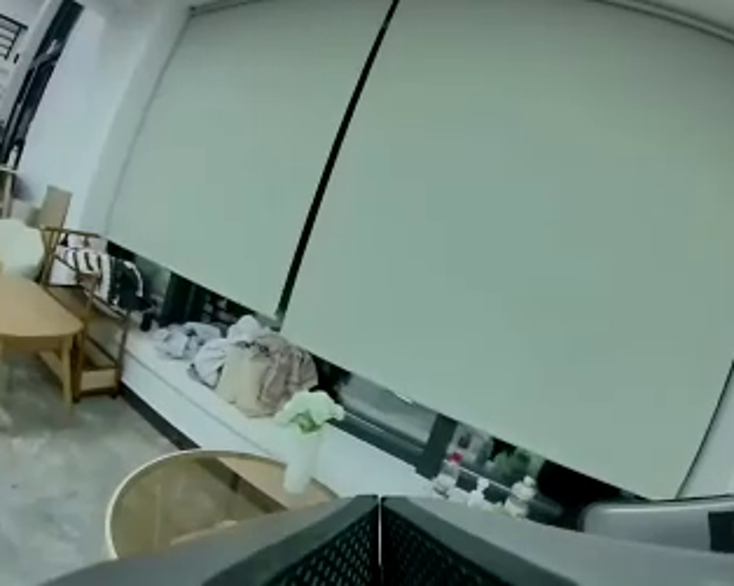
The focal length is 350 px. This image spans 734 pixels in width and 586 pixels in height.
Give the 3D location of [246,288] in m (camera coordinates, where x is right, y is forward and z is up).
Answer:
(-0.595, 1.709, 0.028)

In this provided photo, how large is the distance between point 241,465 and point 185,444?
786mm

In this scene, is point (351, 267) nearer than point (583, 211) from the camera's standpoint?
No

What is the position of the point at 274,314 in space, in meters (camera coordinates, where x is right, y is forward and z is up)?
(-0.430, 1.617, -0.094)

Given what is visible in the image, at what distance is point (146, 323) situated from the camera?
189.8 centimetres

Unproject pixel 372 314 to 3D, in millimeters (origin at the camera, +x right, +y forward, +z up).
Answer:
(23, 1423, -85)

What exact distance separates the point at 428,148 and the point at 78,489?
1.96m

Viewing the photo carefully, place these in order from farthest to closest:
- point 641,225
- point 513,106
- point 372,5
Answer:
point 372,5 > point 513,106 > point 641,225

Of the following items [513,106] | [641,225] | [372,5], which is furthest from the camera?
[372,5]

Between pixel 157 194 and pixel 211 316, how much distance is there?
2.894 feet

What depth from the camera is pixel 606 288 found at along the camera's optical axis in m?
1.08

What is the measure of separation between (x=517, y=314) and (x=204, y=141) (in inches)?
77.54

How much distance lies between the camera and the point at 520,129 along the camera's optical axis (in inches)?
49.64

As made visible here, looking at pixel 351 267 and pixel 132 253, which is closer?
pixel 351 267

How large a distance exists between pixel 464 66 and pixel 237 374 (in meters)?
1.63

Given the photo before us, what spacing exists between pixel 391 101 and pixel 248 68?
102.4 cm

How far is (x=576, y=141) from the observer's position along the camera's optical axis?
1.17 m

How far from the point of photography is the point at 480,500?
1.04 meters

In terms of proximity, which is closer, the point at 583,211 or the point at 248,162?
the point at 583,211

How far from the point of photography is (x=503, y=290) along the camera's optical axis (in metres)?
1.23

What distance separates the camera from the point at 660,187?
103.0 centimetres

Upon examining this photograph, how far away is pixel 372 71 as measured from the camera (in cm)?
155.7

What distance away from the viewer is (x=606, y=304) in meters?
1.07
